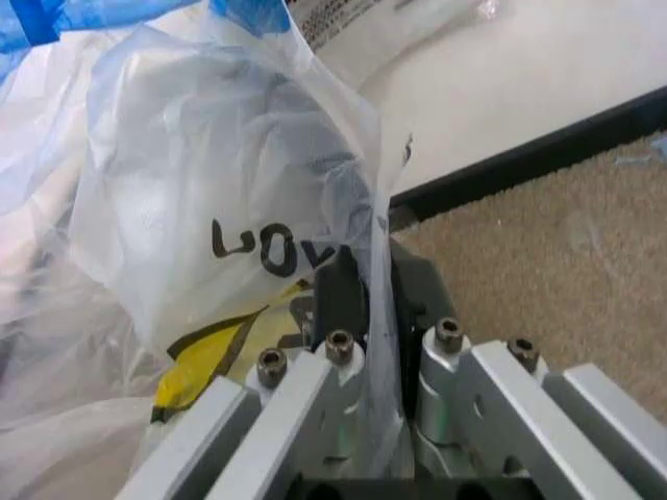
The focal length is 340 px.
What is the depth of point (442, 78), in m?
0.369
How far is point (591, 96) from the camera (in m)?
0.385
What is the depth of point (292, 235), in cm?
15.1
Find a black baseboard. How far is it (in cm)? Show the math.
Pixel: (633, 120)
Opposite edges: (527, 143), (540, 175)
Apparent span = √((540 − 527)² + (175 − 143)²) = 35 px
Physical span ≈ 4.2 cm
Depth = focal length × physical span / apparent span = 340 × 4.2 / 35 = 40.8 cm
